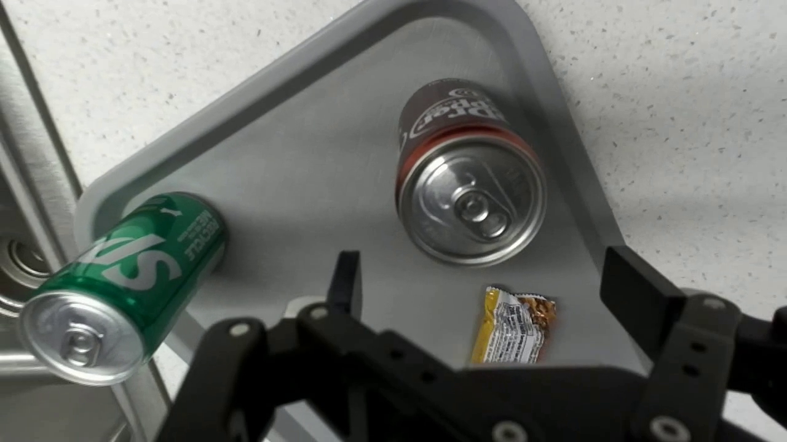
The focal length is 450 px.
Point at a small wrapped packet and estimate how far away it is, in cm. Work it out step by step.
Position in the image: (516, 329)
Edge pixels: (480, 323), (546, 338)
Span in the image = √((546 − 480)² + (338 − 323)²) = 68 px
True span ≈ 4.3 cm
Distance from the camera = focal length × true span / span in the image = 450 × 4.3 / 68 = 28.5 cm
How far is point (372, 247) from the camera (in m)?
0.295
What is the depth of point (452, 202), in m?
0.162
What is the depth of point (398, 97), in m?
0.250
